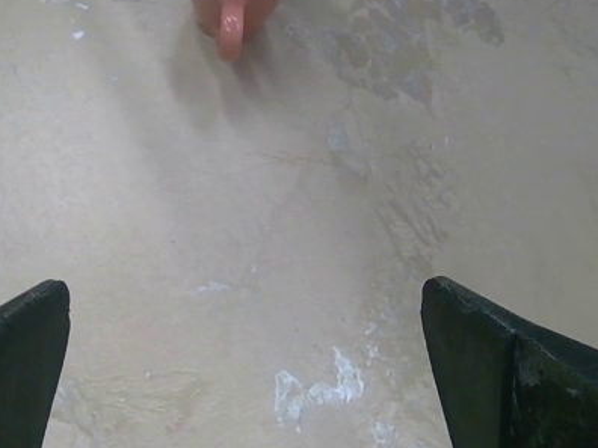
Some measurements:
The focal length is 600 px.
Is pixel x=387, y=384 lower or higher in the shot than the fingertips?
Lower.
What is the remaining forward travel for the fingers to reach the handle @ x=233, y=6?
22.4 cm.
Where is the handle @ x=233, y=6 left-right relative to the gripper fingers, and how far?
Left 0.7 cm.
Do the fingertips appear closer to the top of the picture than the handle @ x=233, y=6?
No.
